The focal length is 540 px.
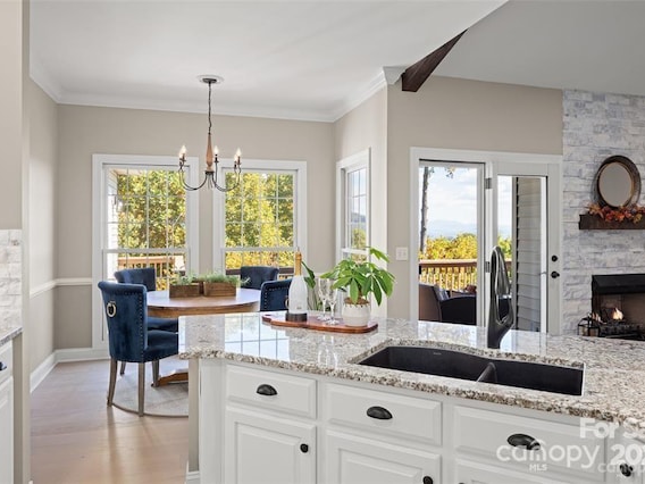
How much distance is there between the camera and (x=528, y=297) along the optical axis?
5212 mm

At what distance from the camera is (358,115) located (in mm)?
5419

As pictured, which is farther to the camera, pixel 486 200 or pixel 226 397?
pixel 486 200

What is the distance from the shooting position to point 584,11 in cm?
409

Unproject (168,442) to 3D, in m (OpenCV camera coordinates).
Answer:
(-0.97, 1.27, 3.42)

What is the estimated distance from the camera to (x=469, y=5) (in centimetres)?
337

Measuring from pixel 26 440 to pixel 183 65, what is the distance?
3.11m

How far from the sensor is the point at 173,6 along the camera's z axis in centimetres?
338

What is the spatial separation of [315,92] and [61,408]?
358 centimetres

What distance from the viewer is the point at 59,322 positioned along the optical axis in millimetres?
5523

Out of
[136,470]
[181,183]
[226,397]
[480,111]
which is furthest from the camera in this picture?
[181,183]

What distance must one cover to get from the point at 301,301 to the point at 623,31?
3723 mm

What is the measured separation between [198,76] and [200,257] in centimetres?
195

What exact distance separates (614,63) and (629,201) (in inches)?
55.7

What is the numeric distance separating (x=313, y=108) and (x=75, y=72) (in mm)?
2411

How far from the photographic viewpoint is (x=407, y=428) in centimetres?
169

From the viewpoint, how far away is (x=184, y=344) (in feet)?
7.00

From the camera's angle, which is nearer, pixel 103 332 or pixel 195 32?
pixel 195 32

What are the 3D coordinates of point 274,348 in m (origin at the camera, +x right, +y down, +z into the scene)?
(-0.19, 0.42, 2.10)

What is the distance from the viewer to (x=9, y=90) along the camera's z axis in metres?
2.53

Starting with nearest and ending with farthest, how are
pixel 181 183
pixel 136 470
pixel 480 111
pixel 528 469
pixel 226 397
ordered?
pixel 528 469 < pixel 226 397 < pixel 136 470 < pixel 480 111 < pixel 181 183

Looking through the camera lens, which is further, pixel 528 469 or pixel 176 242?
pixel 176 242

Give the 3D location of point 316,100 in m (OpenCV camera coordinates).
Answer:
(-0.06, -1.49, 5.67)
